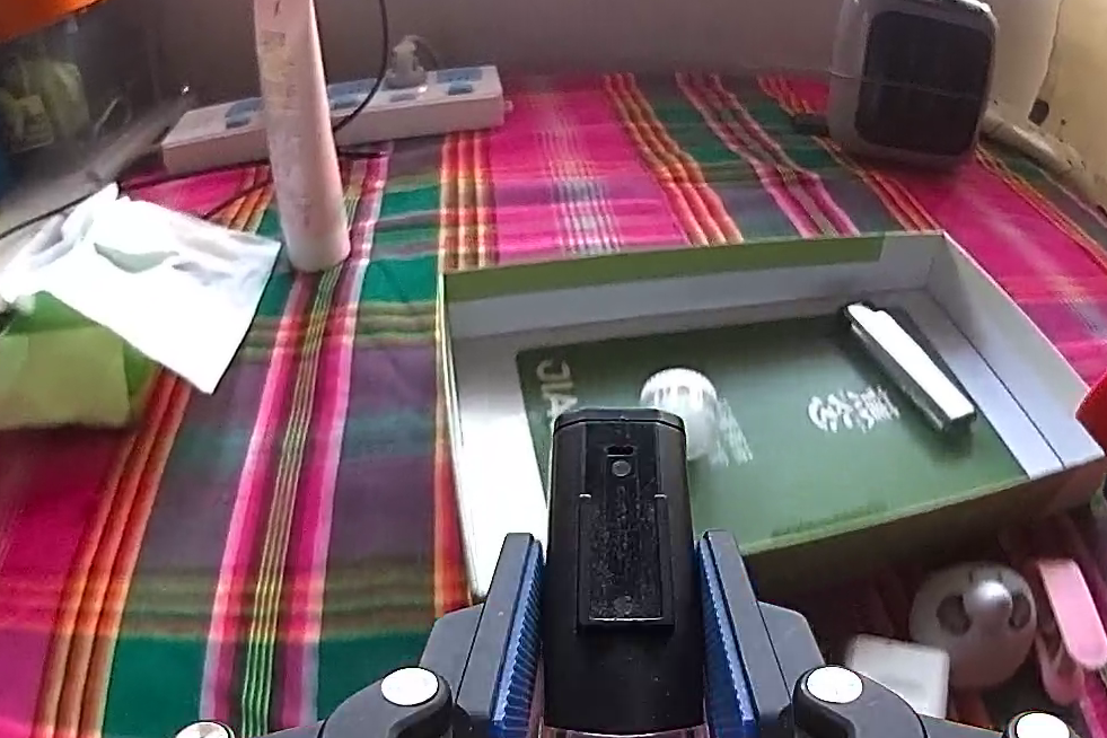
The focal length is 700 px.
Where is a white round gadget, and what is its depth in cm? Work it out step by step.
Pixel: (686, 393)
Edges: (660, 372), (716, 441)
Size in pixels = √((716 - 660)² + (441 - 372)²) = 89 px
Physical size ≈ 3.1 cm
Distance = focal length · physical size / size in pixels = 700 · 3.1 / 89 = 24.4 cm
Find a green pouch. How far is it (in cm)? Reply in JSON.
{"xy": [53, 367], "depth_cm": 21.2}
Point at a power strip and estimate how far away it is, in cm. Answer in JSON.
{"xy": [455, 97], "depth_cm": 44.8}
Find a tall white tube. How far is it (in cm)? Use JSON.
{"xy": [291, 82], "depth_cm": 26.3}
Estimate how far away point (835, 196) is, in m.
0.41
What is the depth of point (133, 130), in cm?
49.3
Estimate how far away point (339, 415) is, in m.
0.26
